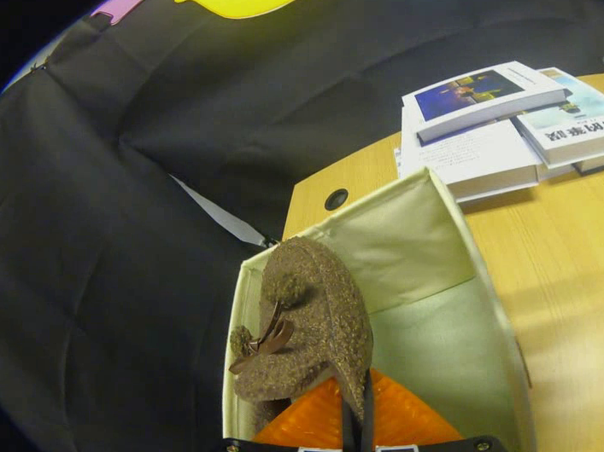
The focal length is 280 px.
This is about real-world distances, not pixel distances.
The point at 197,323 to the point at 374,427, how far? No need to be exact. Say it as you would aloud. seventy-three centimetres
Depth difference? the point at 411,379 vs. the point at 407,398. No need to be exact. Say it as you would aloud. fourteen centimetres
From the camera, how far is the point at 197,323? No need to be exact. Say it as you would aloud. sixty-nine centimetres
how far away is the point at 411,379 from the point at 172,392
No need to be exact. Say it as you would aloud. sixty-two centimetres
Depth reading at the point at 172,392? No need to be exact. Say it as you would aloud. fifty-four centimetres
